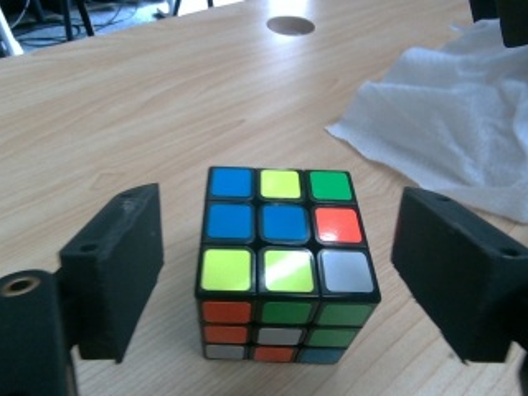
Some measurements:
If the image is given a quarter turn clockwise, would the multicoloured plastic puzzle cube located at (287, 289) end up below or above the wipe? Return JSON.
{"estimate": "above"}
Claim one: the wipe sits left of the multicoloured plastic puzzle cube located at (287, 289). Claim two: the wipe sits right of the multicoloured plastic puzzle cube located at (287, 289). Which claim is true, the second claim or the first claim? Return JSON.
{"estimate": "the second claim"}
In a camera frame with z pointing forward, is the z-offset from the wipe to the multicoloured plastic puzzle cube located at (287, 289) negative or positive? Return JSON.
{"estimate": "negative"}
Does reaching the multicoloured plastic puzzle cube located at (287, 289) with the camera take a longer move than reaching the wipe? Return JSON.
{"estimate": "no"}
